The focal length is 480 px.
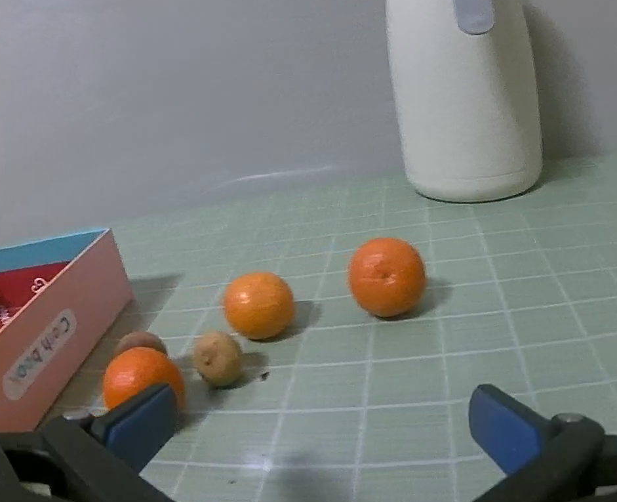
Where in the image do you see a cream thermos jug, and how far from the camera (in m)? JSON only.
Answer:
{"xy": [461, 58], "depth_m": 0.342}

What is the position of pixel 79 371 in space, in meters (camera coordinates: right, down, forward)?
(-0.145, 0.074, 0.276)

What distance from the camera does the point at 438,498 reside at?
152mm

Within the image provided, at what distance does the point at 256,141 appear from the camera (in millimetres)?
548

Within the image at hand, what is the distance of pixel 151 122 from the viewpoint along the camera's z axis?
564 mm

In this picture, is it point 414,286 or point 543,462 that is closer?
point 543,462

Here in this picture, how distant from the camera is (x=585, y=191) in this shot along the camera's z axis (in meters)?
0.373

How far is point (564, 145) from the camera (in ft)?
1.537

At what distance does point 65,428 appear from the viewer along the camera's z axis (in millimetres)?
83

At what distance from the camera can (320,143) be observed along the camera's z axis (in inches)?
20.94

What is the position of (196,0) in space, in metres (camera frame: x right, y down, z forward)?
(-0.128, -0.284, 0.493)

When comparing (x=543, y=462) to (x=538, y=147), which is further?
(x=538, y=147)

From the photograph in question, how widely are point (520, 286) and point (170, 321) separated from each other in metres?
0.222

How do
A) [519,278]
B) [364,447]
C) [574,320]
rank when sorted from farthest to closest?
[519,278]
[574,320]
[364,447]

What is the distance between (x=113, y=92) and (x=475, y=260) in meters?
0.482

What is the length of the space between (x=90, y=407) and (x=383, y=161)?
1.291 ft

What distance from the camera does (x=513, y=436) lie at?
9.7 centimetres

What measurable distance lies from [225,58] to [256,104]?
2.54 inches
